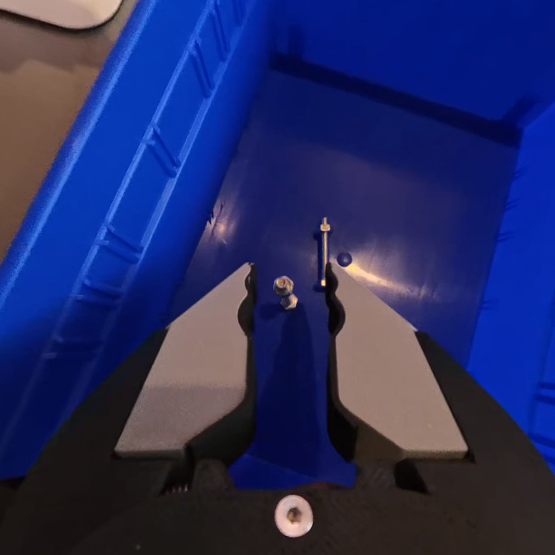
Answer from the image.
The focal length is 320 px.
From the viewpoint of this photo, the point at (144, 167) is 144 millimeters away.
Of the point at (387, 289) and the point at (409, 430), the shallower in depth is the point at (409, 430).
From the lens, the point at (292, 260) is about 207 millimeters away.
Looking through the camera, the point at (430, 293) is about 199 millimeters away.
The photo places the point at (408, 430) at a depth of 63 millimeters.
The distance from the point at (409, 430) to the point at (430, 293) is 155 millimeters.
